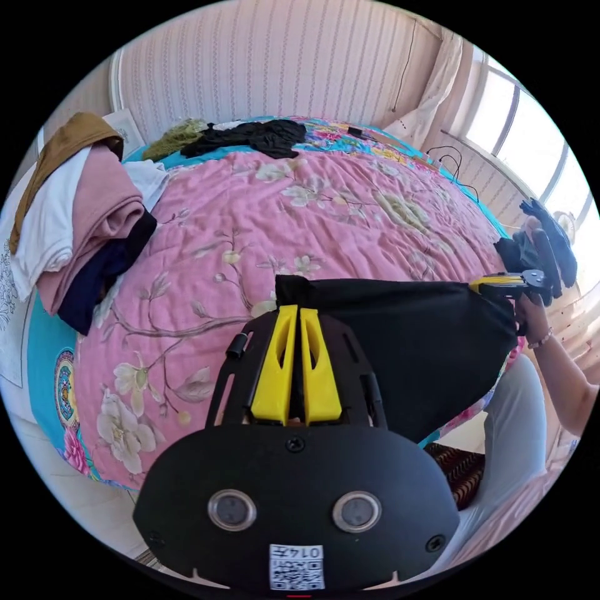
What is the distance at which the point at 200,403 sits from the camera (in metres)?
0.149

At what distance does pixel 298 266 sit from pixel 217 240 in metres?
0.132

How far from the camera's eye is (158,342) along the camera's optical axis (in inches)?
6.44

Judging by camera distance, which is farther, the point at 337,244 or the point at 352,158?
the point at 352,158

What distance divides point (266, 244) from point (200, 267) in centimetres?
9.9

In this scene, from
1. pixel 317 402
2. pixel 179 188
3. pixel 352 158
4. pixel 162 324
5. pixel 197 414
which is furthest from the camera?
pixel 352 158

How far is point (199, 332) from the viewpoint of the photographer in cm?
17.8

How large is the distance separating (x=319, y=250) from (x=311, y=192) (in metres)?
0.183

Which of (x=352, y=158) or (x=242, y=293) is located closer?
(x=242, y=293)

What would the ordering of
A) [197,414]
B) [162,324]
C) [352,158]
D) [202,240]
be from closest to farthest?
[197,414], [162,324], [202,240], [352,158]

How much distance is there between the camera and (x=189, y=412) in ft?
0.465

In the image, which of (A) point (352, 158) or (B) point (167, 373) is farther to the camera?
(A) point (352, 158)

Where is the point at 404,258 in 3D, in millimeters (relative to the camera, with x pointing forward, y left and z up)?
(273, -177, 83)

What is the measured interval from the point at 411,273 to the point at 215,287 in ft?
0.970

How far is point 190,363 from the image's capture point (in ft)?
0.536

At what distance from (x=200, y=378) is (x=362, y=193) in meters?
0.470

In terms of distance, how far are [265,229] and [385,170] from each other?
481mm

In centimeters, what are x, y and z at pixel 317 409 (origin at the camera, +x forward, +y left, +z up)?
(6.1, -0.6, -4.0)

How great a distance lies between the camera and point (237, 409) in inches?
2.32

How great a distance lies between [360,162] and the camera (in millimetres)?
427

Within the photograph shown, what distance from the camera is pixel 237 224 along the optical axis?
257 millimetres

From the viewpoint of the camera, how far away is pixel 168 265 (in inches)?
8.38

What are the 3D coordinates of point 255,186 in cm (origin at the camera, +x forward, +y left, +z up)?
(31.9, 10.2, 25.5)
